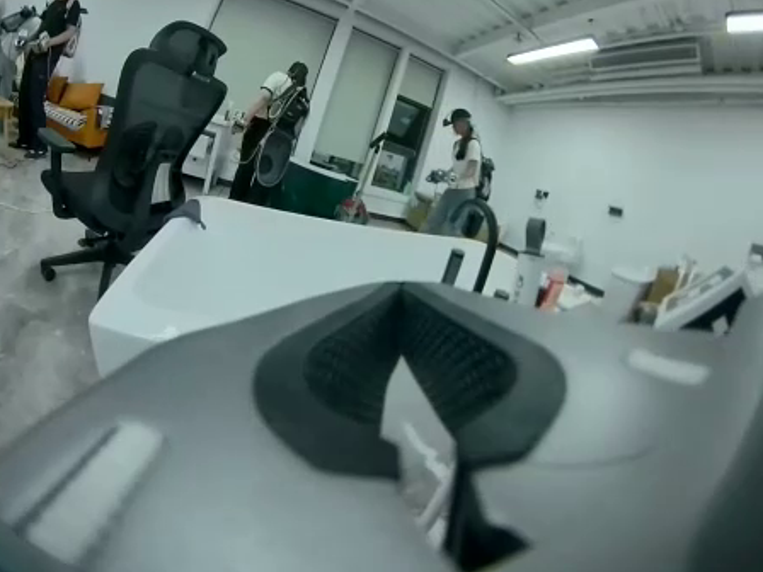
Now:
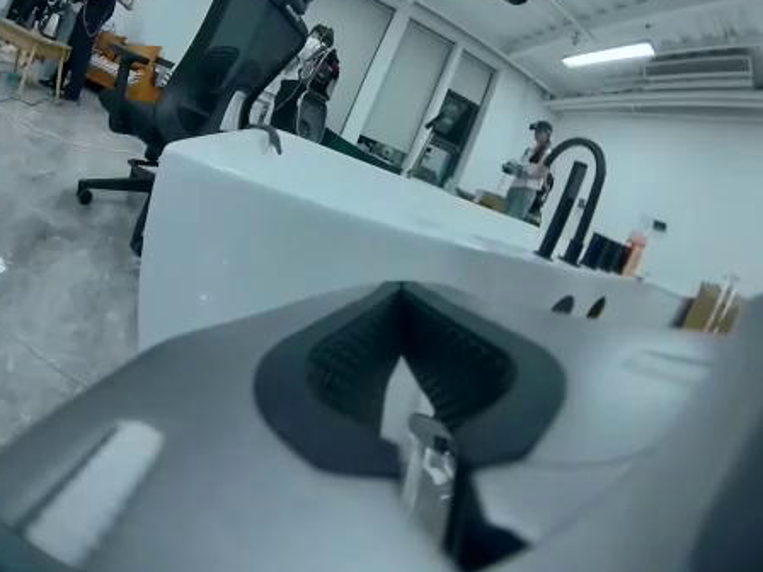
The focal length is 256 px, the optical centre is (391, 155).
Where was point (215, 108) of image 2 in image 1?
[143, 183]
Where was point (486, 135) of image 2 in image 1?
[440, 136]
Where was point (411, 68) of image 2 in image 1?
[359, 76]
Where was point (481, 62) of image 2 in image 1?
[429, 64]
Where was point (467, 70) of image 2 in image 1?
[416, 73]
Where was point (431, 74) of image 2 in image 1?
[380, 80]
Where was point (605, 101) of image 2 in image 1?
[554, 93]
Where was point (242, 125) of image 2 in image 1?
[174, 193]
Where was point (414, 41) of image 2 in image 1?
[360, 49]
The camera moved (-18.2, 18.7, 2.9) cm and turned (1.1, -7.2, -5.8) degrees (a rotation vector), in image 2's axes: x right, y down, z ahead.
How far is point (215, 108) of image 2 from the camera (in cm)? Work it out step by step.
Match in image 1: (143, 183)
Lens distortion: too large to triangulate
Depth by eye ≈ 76.2 cm
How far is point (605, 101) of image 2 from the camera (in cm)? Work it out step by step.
Match in image 1: (554, 93)
Lens distortion: too large to triangulate
Depth by eye ≈ 288.2 cm
